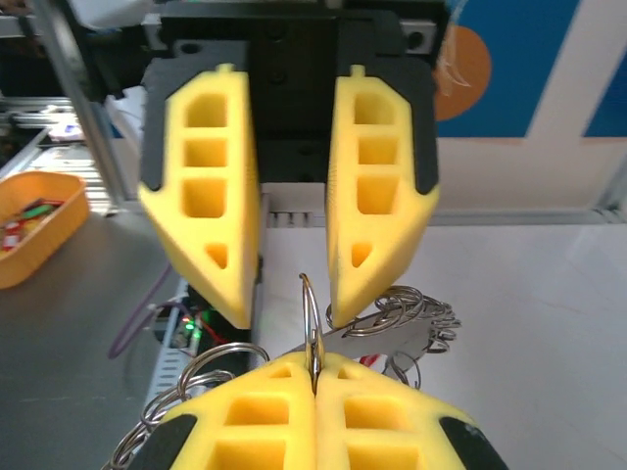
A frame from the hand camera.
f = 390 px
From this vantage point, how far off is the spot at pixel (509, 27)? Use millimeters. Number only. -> 595
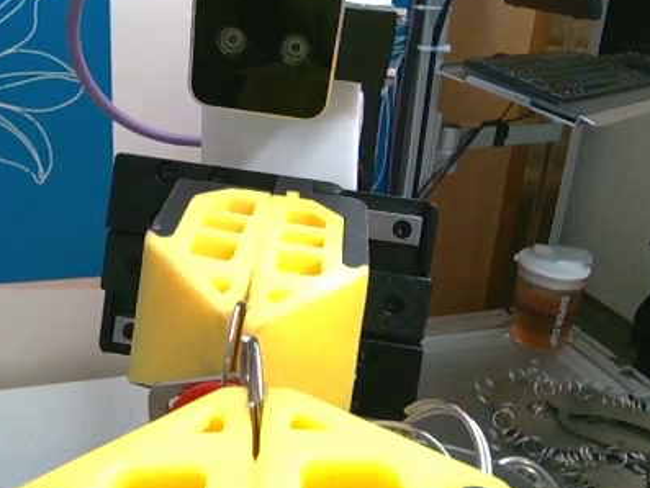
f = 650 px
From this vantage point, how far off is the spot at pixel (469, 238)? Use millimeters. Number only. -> 1197
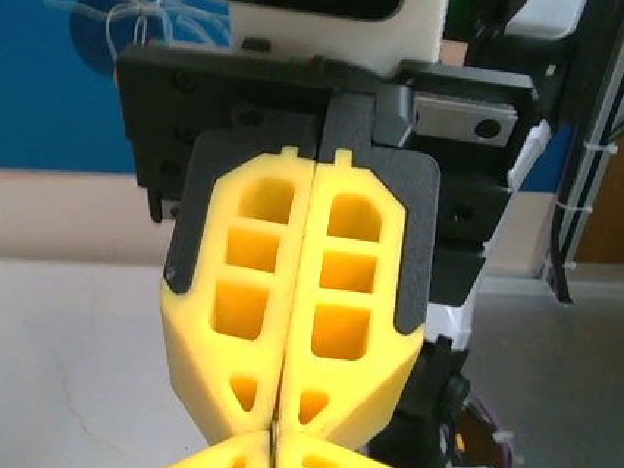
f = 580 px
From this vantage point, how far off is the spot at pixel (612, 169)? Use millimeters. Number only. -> 995
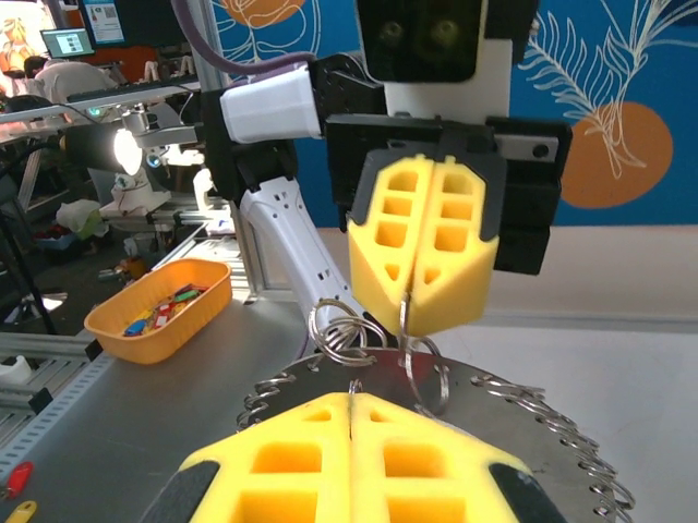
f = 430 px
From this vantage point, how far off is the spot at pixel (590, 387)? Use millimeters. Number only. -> 559
